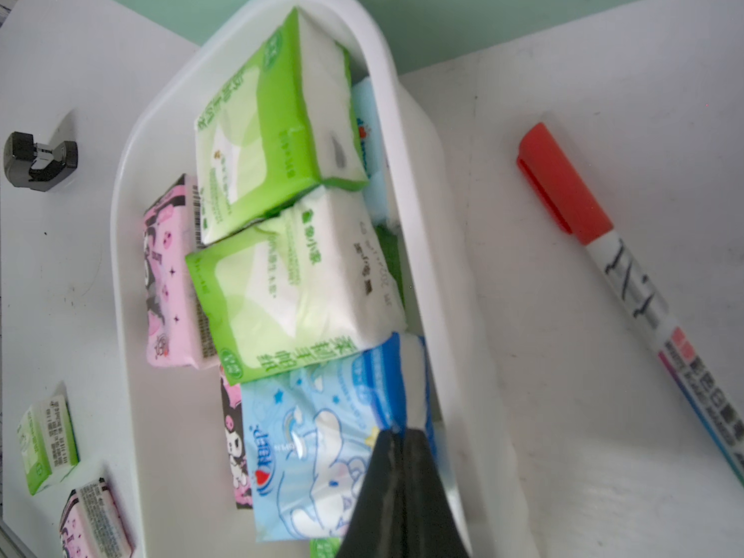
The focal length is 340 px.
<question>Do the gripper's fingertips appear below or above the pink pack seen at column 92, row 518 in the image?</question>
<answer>The gripper's fingertips appear above the pink pack seen at column 92, row 518 in the image.</answer>
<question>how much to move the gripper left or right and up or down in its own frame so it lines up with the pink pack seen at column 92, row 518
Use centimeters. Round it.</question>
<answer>Aligning the claw with the pink pack seen at column 92, row 518 in the end effector's frame takes 25 centimeters left and 22 centimeters down.</answer>
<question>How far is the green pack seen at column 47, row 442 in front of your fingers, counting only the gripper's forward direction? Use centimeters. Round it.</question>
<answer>16 centimeters along the approach axis.</answer>
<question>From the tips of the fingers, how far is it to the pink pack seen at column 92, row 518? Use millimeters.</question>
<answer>348 millimeters, roughly.</answer>
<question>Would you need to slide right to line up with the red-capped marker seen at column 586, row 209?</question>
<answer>yes</answer>
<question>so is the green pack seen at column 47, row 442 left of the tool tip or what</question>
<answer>yes</answer>
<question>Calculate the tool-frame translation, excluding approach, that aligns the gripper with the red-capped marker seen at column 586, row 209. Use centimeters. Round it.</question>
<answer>You'd move 6 centimeters right and 5 centimeters up.</answer>
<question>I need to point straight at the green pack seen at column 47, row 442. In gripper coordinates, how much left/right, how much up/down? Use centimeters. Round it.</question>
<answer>Move the gripper 34 centimeters left and 22 centimeters down.</answer>
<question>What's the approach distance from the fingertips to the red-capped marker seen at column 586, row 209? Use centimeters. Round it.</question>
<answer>4 centimeters along the approach axis.</answer>
